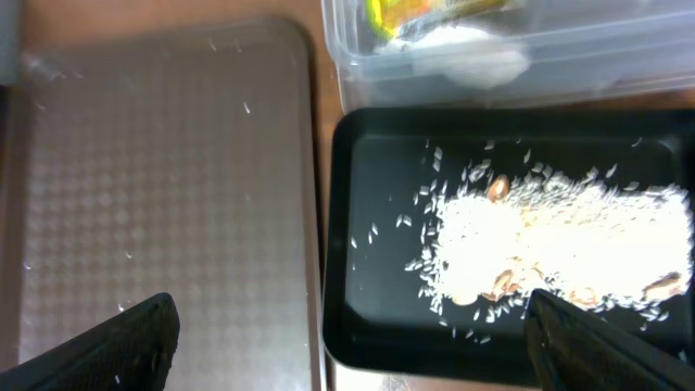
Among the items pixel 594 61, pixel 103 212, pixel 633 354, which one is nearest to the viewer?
pixel 633 354

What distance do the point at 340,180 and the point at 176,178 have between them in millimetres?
152

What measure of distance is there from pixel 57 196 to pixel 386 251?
314 mm

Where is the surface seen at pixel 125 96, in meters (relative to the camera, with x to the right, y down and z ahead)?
(-0.210, -0.094, 0.335)

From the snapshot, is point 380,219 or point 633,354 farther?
point 380,219

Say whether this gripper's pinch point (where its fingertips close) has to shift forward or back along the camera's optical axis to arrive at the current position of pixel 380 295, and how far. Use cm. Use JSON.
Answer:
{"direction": "forward", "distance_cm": 18.5}

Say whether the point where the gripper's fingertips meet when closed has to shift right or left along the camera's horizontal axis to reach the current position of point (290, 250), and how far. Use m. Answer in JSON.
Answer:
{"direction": "left", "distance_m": 0.045}

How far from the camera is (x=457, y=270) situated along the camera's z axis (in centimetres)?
27.2

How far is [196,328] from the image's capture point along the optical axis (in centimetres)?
29.8

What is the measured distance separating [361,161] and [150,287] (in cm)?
21.5

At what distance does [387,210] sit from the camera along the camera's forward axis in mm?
287

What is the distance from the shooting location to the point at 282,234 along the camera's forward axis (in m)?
0.30

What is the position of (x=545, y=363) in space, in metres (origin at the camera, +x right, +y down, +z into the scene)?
(0.048, 0.040, 0.082)

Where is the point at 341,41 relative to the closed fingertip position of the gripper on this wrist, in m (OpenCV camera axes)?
(-0.001, -0.124, 0.111)

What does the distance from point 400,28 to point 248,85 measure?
0.15 m

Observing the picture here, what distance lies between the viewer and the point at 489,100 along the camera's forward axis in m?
0.27

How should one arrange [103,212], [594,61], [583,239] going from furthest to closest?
[103,212] → [583,239] → [594,61]

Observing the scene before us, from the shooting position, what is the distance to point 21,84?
0.35m

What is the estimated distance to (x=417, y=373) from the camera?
236 millimetres

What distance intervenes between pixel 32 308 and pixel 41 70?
9.09 inches

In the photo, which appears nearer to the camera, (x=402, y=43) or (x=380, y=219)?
(x=402, y=43)

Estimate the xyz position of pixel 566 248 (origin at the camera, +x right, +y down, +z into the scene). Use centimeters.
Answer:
(16.7, 4.1, 26.2)

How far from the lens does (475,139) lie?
28.3cm

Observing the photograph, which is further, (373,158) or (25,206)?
(25,206)

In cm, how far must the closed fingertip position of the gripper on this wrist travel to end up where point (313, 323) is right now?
20.3

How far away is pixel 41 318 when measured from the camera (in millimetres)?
319

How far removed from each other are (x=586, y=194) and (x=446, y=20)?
0.17 meters
